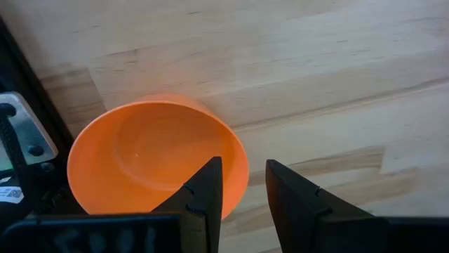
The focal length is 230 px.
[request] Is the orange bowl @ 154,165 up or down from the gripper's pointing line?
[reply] down
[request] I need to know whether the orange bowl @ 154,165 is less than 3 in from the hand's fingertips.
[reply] no
